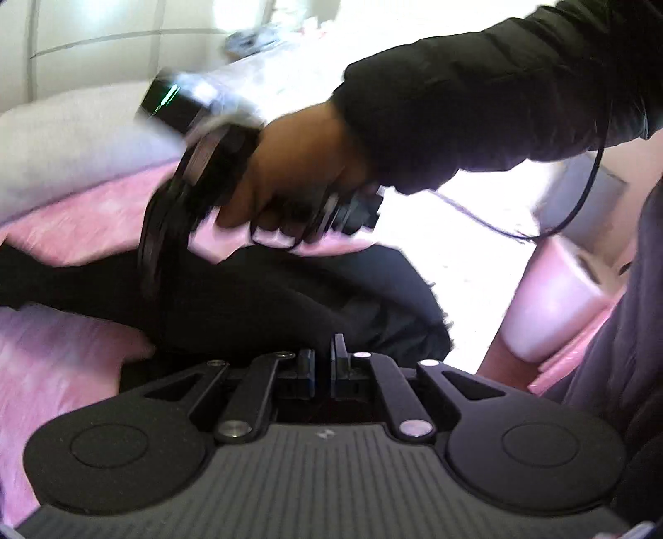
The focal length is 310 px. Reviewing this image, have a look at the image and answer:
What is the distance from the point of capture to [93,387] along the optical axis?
0.297 meters

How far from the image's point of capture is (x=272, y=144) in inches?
7.57

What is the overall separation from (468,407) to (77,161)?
31.80 inches

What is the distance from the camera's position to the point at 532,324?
3.528 ft

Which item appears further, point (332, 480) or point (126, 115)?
point (126, 115)

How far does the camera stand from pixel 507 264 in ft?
2.574

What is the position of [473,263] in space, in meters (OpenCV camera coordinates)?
(0.365, -0.036, 0.728)

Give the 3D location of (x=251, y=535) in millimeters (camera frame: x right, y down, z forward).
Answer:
(-12, 40, 34)

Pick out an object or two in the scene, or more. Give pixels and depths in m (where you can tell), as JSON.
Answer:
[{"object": "pink tub", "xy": [550, 298], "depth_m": 0.984}, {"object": "pink bedspread", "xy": [62, 339]}, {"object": "white pillow", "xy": [62, 144]}, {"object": "black garment", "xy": [248, 298]}, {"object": "black cable", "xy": [590, 184]}]

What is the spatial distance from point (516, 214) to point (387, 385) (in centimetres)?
128.2

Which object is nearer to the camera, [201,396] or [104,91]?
[201,396]

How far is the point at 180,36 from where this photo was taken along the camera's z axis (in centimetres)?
134.0

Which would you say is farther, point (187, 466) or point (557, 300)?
point (557, 300)

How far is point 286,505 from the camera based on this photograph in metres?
0.041

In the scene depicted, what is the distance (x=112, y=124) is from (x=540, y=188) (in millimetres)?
1520

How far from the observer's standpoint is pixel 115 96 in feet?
2.154

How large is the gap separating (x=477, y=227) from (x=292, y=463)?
96.6 centimetres

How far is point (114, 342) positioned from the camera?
1.130ft
